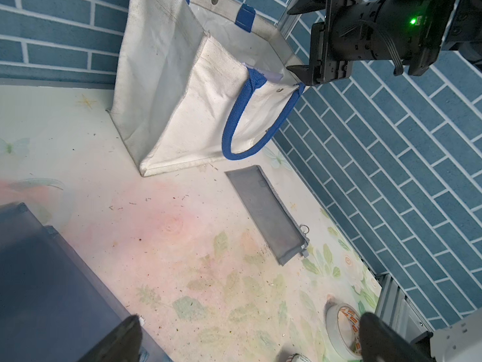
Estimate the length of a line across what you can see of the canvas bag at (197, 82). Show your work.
Physical size: about 31.4 cm
Edges: (117, 69), (298, 99)
Size in the image = sqrt((298 - 117)^2 + (99 - 69)^2) = 183 px
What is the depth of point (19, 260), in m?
0.247
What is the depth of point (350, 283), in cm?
55.8
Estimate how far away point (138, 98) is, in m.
0.371
